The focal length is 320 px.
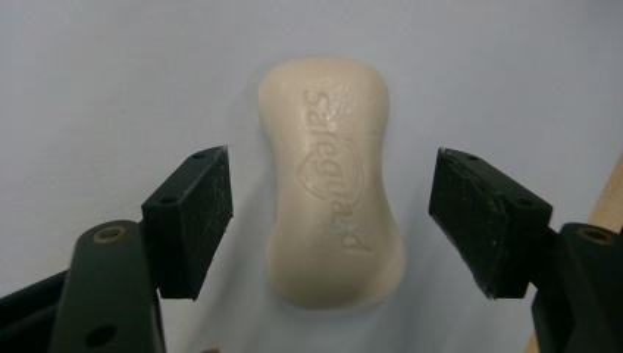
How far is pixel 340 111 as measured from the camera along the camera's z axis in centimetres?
11.1

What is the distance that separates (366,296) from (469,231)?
4.3cm

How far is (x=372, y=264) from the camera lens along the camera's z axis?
0.106 metres

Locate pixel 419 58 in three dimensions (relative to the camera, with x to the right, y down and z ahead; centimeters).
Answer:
(5.0, -5.5, 14.8)

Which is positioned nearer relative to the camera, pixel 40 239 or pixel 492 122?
pixel 40 239

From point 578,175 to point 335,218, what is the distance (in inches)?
4.86

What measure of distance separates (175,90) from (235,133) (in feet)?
0.103

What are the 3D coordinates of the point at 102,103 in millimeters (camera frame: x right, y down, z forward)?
(-88, -31, 133)

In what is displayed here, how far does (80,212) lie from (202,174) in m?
0.081

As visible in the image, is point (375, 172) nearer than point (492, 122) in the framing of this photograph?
Yes

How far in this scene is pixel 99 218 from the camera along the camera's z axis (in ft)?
0.424

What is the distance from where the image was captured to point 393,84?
0.475 feet

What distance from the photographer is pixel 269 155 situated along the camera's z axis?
0.453 ft

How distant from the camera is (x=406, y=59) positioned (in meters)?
0.147

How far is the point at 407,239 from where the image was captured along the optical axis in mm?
137

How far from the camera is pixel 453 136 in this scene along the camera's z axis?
145 mm

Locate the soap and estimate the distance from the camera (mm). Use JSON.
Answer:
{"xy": [332, 183], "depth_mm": 108}
